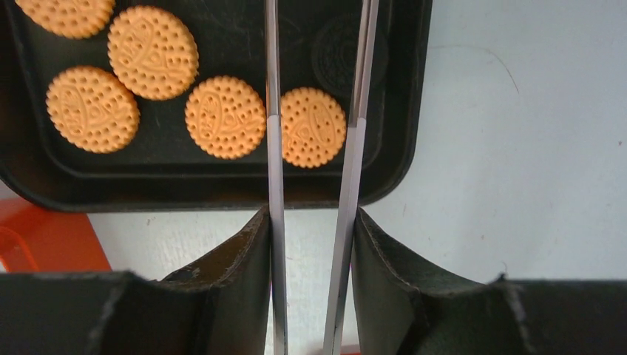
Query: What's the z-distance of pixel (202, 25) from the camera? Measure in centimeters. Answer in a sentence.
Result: The z-distance from the camera to pixel (202, 25) is 18.2 centimeters.
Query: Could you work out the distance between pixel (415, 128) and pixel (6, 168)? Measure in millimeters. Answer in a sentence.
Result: Pixel (415, 128) and pixel (6, 168) are 232 millimeters apart.
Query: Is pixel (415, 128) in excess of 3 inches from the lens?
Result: yes
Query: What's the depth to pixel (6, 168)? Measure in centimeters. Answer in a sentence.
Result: Pixel (6, 168) sits 17.6 centimeters from the camera.
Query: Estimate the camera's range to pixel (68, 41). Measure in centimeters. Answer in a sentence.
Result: From where the picture was taken, pixel (68, 41) is about 17.9 centimeters away.
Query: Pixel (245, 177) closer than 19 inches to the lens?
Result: yes
